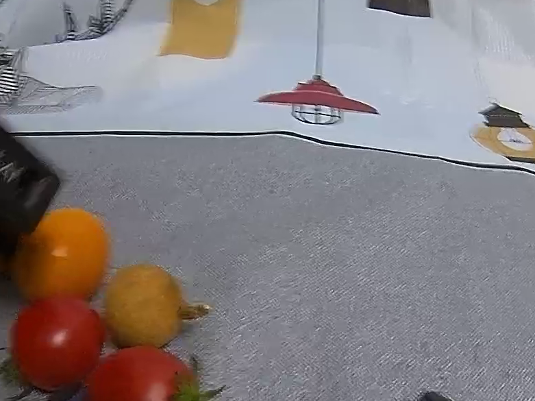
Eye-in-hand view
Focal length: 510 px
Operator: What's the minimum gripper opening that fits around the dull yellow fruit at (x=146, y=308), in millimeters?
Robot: The dull yellow fruit at (x=146, y=308): about 28 millimeters.
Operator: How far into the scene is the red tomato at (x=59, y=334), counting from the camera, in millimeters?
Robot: The camera is 151 millimeters from the red tomato at (x=59, y=334).
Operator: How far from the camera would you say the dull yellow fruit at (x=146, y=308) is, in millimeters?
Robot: Roughly 162 millimeters.
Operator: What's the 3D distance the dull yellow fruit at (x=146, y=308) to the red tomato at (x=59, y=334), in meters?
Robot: It's about 0.029 meters.
